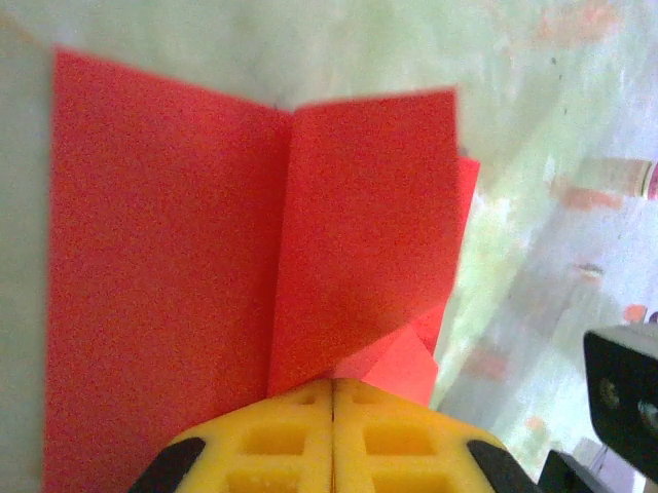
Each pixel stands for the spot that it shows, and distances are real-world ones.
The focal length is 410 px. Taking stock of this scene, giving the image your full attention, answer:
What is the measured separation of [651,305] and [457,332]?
0.588 m

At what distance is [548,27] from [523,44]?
0.061ft

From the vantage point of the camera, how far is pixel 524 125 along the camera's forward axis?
0.135m

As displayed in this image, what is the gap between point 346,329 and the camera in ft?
0.304

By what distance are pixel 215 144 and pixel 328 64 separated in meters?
0.027

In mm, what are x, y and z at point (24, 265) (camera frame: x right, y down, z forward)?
(-37, 2, 48)

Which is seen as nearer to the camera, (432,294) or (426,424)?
(426,424)

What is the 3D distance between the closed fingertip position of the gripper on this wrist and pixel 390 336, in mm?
19

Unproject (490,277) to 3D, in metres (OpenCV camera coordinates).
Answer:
(0.058, 0.011, 0.145)

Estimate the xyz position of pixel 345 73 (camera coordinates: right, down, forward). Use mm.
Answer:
(3, -32, 75)

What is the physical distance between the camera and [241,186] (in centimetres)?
6.7

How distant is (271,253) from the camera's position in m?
0.076

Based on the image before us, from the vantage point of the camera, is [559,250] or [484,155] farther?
[559,250]

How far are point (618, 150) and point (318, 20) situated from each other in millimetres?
232

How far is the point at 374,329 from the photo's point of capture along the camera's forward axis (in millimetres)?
100

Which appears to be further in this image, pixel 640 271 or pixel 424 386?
pixel 640 271

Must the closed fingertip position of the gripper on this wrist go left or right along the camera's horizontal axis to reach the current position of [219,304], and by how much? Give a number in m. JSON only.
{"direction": "left", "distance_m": 0.020}

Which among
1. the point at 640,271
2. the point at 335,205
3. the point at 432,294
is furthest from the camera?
the point at 640,271

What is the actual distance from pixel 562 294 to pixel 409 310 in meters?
0.154

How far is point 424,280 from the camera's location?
109 millimetres

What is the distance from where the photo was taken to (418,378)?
0.117 metres

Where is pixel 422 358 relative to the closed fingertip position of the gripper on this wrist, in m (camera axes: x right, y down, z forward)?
(0.026, 0.003, 0.021)

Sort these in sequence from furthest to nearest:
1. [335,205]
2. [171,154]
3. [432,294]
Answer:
[432,294] → [335,205] → [171,154]

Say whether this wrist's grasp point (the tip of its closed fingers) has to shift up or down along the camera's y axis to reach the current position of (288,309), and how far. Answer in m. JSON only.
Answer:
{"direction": "up", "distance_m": 0.017}

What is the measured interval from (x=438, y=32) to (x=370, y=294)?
0.062 m

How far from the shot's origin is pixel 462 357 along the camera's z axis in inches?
5.70

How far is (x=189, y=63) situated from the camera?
56 mm
